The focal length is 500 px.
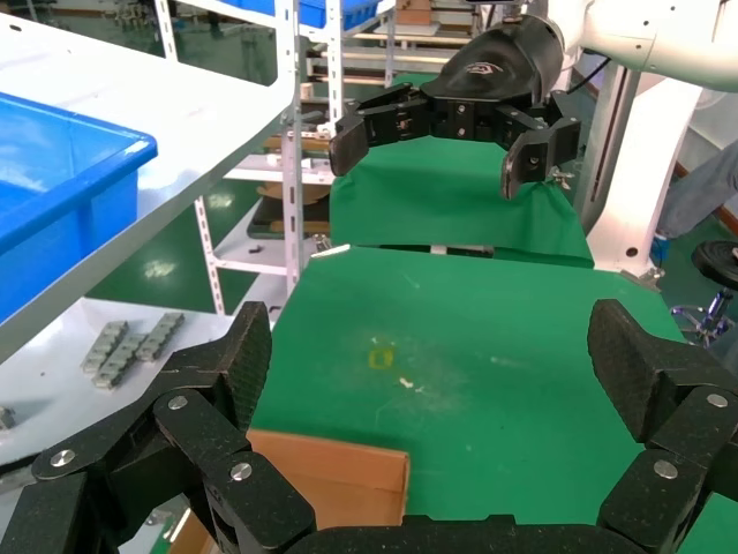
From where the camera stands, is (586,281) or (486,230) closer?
(586,281)

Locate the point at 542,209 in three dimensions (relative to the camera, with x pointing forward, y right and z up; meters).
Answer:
(1.313, 0.462, 0.179)

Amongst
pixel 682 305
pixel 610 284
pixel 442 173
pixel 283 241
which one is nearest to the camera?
pixel 610 284

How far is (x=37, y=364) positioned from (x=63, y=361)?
0.124ft

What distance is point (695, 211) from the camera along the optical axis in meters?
1.94

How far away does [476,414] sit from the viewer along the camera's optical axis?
0.59m

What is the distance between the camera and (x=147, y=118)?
57.7 centimetres

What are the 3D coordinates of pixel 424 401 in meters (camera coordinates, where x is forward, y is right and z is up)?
(0.607, 0.069, -0.151)

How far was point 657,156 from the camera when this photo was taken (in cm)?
177.1

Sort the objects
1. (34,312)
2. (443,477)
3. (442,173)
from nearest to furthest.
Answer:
(34,312) → (443,477) → (442,173)

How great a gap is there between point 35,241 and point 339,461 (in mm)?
329

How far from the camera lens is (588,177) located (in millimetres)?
1833

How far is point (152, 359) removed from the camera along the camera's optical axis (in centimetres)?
80.4

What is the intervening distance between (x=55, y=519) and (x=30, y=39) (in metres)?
0.79

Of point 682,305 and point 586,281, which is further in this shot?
point 682,305

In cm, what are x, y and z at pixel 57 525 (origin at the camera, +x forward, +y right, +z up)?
(8.1, -4.9, -3.9)

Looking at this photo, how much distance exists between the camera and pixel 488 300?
2.564ft

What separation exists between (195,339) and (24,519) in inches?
31.50

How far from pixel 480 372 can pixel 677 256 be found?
8.794 feet

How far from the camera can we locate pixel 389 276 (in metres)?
0.83

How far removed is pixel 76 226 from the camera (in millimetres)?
334

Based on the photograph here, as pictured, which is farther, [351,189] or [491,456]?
[351,189]

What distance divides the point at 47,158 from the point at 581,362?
25.06 inches
